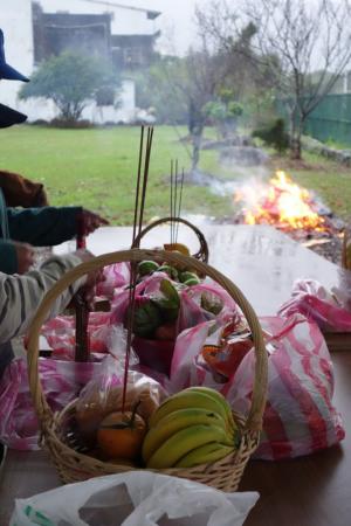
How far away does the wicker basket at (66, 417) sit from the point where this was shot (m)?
1.244 m
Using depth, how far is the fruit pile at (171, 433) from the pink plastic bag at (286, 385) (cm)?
26.0 cm
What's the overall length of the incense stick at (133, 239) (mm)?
419 mm
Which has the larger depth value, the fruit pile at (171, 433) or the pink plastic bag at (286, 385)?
The pink plastic bag
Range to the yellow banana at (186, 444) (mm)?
1128 mm
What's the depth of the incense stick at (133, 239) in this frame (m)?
1.372 m
